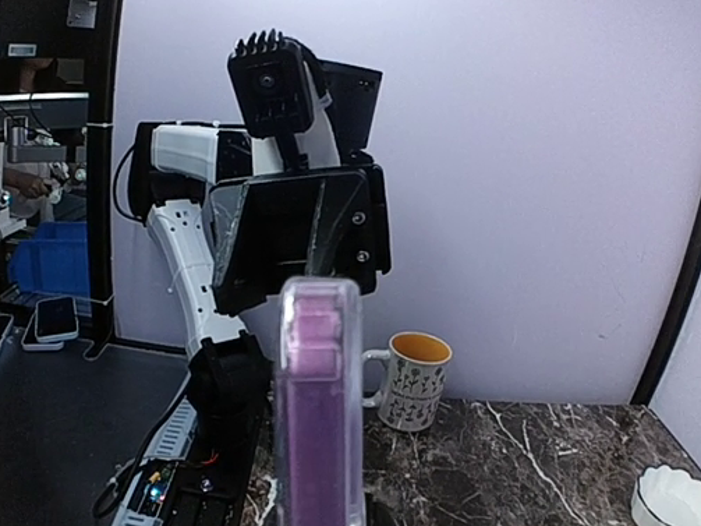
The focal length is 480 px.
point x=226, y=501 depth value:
47 cm
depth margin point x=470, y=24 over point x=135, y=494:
16 cm
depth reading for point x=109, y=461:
48 cm
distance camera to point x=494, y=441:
64 cm
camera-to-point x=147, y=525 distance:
41 cm
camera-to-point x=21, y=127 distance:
68 cm
